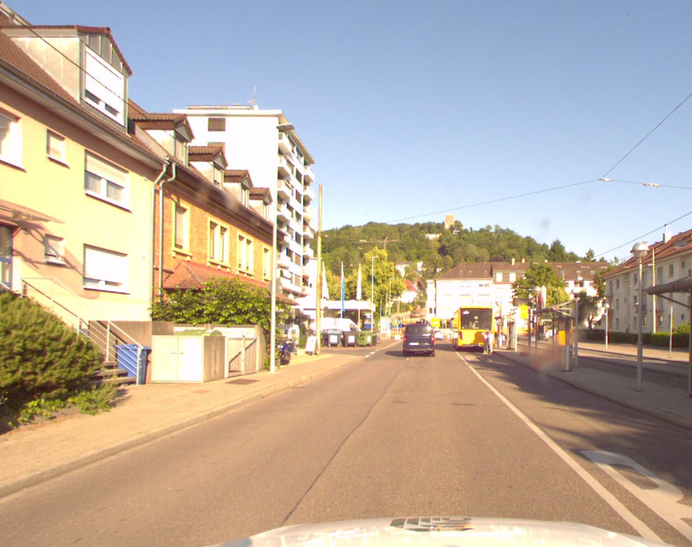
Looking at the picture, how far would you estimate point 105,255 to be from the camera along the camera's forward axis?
17343 mm

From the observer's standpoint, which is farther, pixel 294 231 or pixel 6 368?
pixel 294 231

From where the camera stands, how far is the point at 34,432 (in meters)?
7.75

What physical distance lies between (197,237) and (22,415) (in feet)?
51.0

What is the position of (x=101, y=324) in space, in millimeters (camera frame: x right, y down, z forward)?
(-6262, 1413, 14231)

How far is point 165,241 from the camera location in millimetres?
20649

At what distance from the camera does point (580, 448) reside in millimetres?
5953

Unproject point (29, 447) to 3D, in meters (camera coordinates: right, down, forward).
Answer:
(-4.00, 2.26, 6.94)

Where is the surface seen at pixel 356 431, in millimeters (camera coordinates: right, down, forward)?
(205, 2427, 7522)

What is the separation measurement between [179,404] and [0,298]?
3.70 metres

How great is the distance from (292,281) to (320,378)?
45790 millimetres

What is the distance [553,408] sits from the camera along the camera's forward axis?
9.24m

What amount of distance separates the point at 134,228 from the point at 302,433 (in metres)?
13.3

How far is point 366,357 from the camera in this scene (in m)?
30.6

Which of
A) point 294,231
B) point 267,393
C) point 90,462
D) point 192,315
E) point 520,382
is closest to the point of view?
point 90,462

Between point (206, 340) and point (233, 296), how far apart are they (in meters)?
4.94

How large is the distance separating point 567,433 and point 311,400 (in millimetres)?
6385

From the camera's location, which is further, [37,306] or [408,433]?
[37,306]

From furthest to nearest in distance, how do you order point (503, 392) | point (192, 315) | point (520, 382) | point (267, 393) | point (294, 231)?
point (294, 231), point (192, 315), point (520, 382), point (267, 393), point (503, 392)

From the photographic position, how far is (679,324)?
44.4 meters

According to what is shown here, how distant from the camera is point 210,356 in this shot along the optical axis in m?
14.3

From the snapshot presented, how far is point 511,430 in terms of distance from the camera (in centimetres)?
717

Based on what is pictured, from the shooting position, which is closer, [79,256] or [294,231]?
[79,256]
